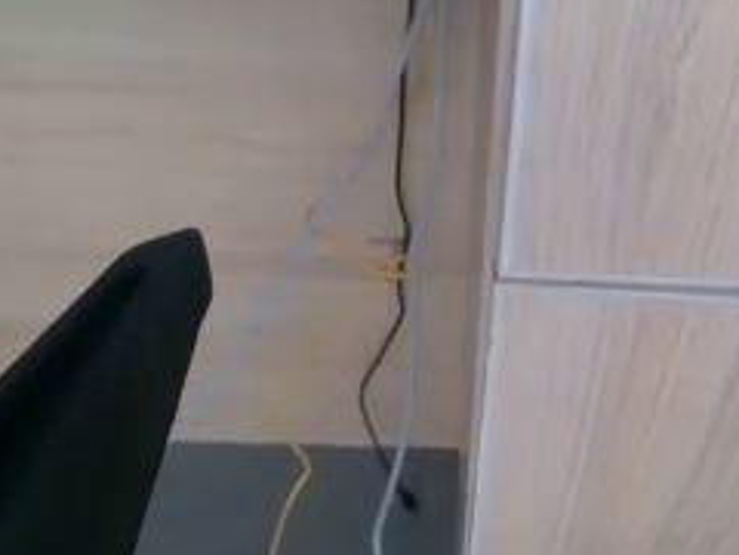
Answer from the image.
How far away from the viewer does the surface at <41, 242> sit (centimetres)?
107.9

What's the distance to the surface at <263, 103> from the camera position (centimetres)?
92.3

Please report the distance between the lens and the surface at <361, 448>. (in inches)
49.8

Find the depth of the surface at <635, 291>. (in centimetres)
34.0

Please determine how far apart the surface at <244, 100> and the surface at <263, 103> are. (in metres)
0.016

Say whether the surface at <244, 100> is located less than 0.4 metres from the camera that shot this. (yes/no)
No

